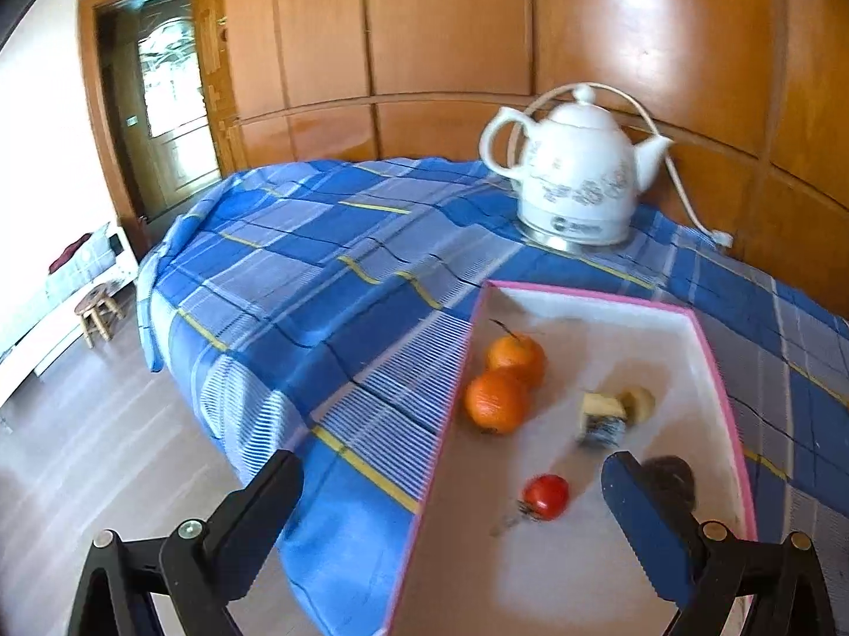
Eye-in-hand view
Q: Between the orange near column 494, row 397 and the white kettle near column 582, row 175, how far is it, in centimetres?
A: 27.7 centimetres
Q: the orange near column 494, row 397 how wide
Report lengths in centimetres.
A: 3.9 centimetres
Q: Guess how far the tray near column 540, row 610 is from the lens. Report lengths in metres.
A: 0.141 metres
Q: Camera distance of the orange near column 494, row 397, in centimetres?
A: 20.2 centimetres
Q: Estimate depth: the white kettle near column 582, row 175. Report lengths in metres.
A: 0.336 metres
